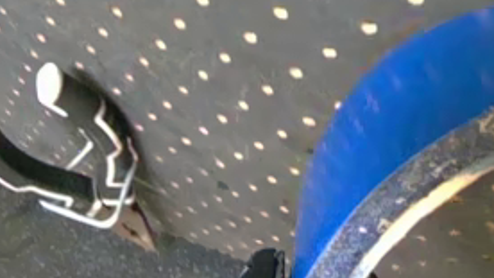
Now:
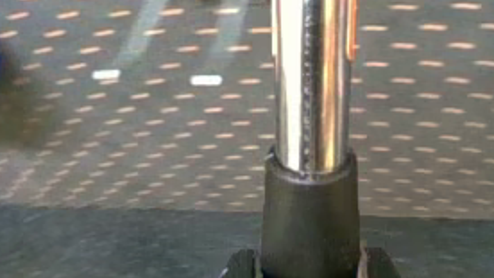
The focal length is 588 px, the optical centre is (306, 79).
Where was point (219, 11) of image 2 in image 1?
out of view
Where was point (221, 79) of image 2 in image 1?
out of view
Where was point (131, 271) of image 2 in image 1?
out of view
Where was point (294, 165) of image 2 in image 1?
moved
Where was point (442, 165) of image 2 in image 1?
out of view
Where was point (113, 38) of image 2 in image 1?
out of view
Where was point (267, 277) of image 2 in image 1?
on the gripper
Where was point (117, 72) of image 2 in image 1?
out of view
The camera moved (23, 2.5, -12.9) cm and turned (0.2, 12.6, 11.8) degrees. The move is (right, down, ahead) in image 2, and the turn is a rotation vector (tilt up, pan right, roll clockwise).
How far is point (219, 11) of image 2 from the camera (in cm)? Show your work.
In image 1: out of view, so can't triangulate
Depth ≈ 26.6 cm
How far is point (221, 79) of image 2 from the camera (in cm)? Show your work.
In image 1: out of view, so can't triangulate
Depth ≈ 30.5 cm
